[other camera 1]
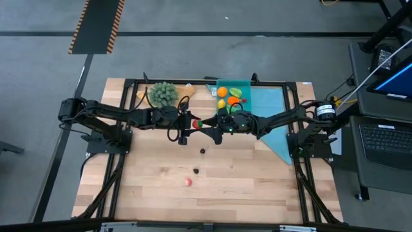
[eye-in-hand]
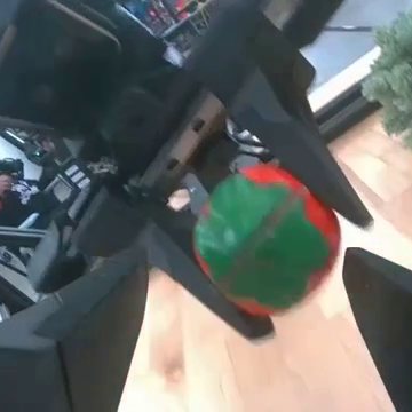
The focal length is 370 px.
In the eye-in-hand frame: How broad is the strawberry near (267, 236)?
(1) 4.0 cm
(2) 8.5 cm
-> (1) 4.0 cm
